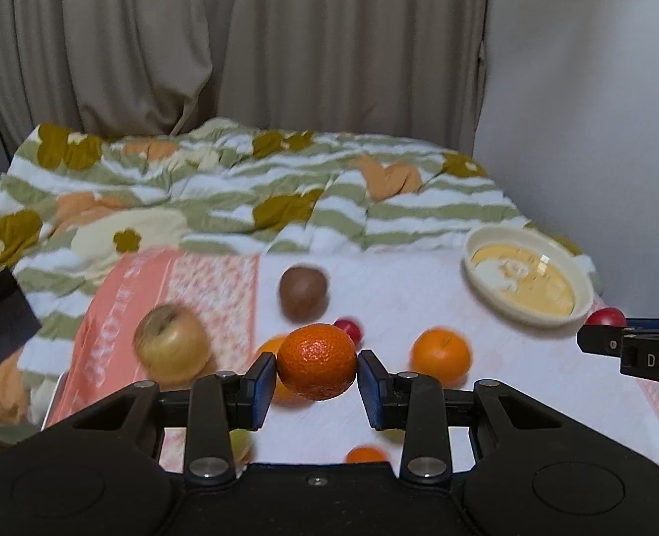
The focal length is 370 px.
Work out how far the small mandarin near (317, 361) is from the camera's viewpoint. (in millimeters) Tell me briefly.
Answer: The distance between the lens and the small mandarin near (317, 361) is 140 millimeters.
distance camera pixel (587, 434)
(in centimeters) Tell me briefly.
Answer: Relative to the camera, pixel (587, 434) sits at a depth of 6.2 centimeters.
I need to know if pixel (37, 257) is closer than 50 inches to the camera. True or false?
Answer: True.
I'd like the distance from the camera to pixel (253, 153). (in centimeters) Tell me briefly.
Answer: The depth of pixel (253, 153) is 117.7 centimeters.
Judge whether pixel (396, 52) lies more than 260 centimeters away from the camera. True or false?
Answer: False.
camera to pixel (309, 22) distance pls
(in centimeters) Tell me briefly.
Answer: The distance between the lens and pixel (309, 22) is 120.5 centimeters.
